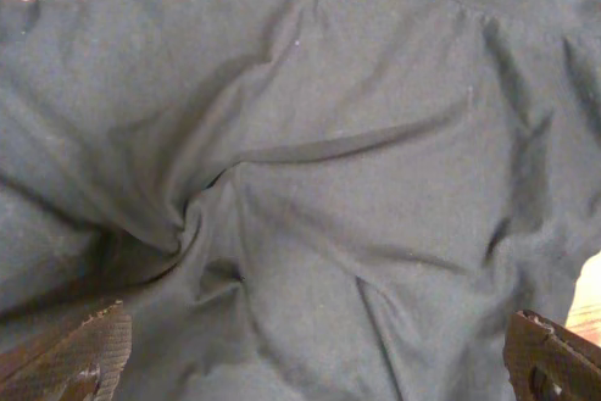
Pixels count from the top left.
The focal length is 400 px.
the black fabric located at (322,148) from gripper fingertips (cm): 19.9
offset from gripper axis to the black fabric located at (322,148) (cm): right by 0.2, down by 3.0
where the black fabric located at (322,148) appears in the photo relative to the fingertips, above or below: above
